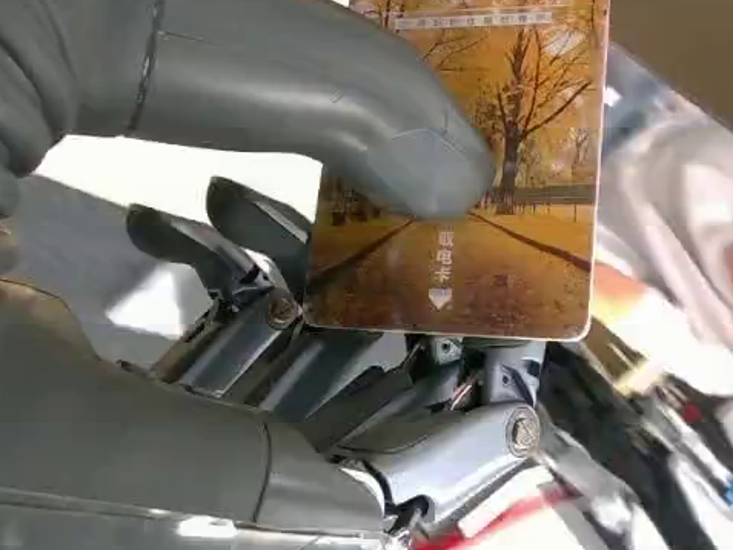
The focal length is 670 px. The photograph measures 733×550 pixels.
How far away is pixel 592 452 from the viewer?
1927 millimetres

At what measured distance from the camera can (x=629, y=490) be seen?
1.774 metres

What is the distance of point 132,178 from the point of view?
44.5 cm

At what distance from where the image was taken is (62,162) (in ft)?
1.340

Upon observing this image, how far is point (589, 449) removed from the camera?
6.331ft

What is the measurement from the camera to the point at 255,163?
0.491 metres
